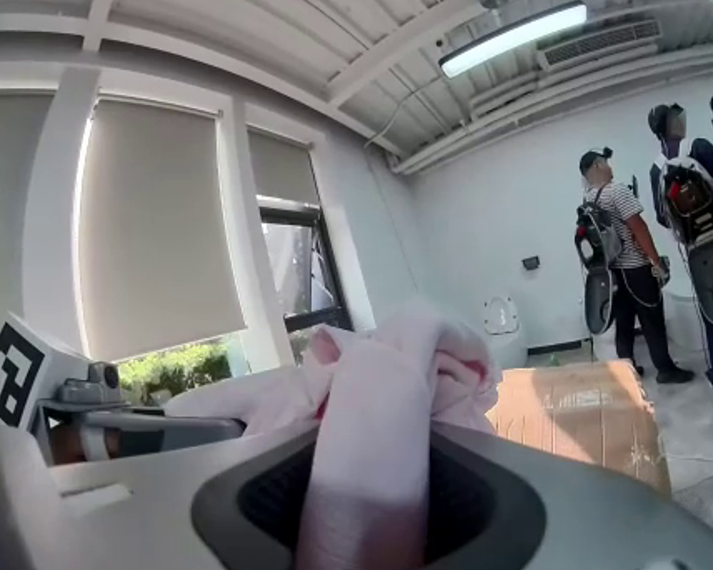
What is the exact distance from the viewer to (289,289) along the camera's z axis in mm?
1932

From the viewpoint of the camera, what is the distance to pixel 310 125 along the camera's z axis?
1.93 meters

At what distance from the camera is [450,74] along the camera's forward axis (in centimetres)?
153.3

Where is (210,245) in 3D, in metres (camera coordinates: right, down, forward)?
(-0.812, -0.222, 1.307)

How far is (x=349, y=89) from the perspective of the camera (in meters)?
1.71

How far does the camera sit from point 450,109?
7.919 ft

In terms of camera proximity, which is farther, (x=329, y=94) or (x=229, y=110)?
(x=329, y=94)

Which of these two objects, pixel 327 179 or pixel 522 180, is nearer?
pixel 327 179

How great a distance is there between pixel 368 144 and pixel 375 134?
0.14 metres

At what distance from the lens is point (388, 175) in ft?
9.23

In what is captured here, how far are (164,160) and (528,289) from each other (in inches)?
130.62

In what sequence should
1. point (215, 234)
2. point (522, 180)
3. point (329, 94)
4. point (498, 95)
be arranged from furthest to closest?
point (522, 180), point (498, 95), point (329, 94), point (215, 234)

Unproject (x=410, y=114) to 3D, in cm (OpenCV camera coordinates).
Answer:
(56.3, -187.0, 242.7)

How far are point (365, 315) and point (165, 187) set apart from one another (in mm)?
1568

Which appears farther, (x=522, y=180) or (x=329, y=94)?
(x=522, y=180)

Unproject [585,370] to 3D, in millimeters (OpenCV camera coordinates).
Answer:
(749, 277, 613)

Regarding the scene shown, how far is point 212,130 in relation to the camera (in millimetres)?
1439

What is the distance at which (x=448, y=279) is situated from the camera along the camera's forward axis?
300.2cm

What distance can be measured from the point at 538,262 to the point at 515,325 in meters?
0.76

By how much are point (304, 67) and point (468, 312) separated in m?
2.98

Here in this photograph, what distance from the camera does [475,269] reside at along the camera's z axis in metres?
2.79

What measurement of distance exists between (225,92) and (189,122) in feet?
1.00

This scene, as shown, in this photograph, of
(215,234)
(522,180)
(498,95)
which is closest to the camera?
(215,234)
